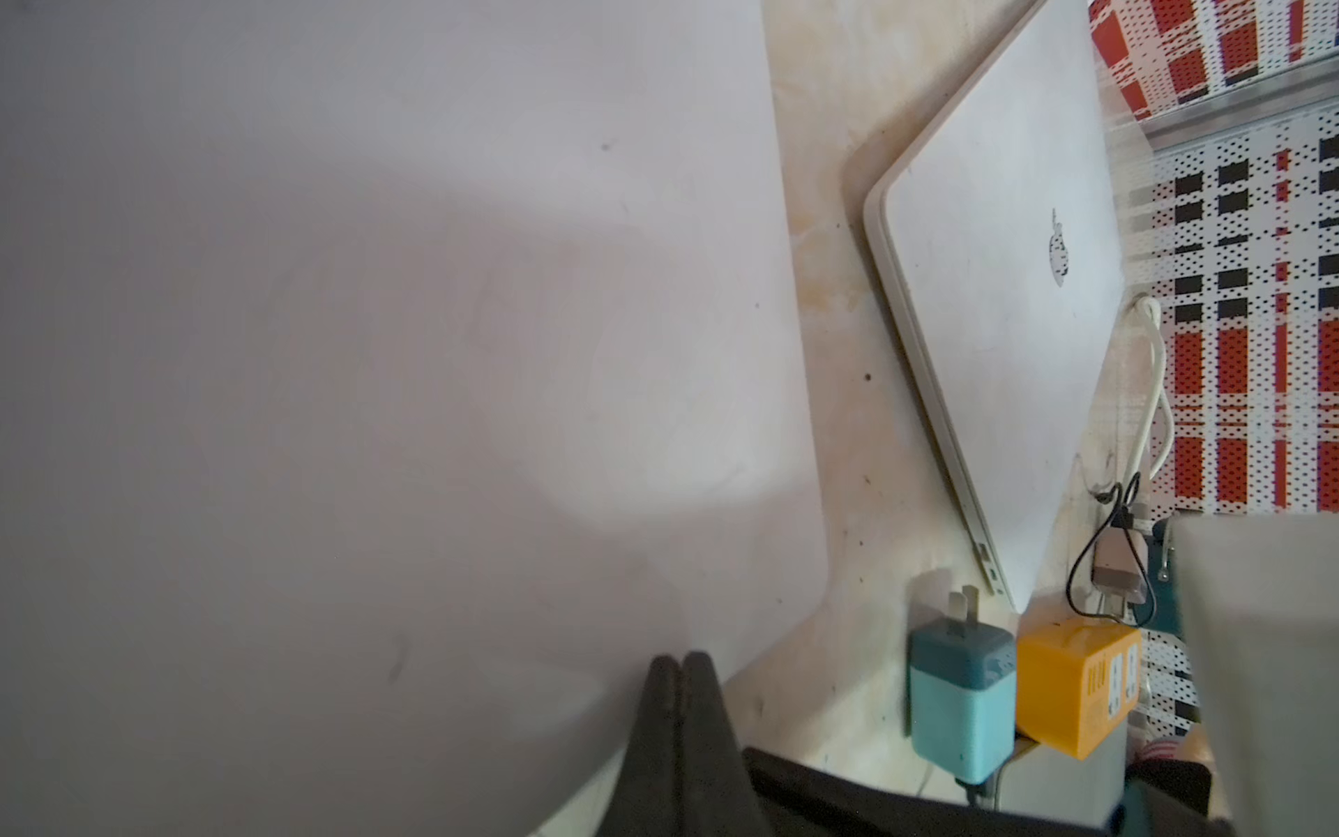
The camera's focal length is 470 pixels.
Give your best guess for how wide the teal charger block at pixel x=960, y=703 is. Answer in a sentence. The estimated width of the teal charger block at pixel x=960, y=703 is 4.3 cm.
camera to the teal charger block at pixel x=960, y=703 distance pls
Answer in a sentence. Looking through the camera, the teal charger block at pixel x=960, y=703 is about 17.3 cm away.
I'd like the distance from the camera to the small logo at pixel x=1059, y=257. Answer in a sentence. Relative to the camera, the small logo at pixel x=1059, y=257 sits at a depth of 25.8 cm.
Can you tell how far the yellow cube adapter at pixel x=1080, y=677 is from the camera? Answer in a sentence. The distance between the lens and the yellow cube adapter at pixel x=1080, y=677 is 24.1 cm.
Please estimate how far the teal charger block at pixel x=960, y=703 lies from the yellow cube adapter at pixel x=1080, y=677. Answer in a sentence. The straight-line distance between the teal charger block at pixel x=960, y=703 and the yellow cube adapter at pixel x=1080, y=677 is 12.7 cm.
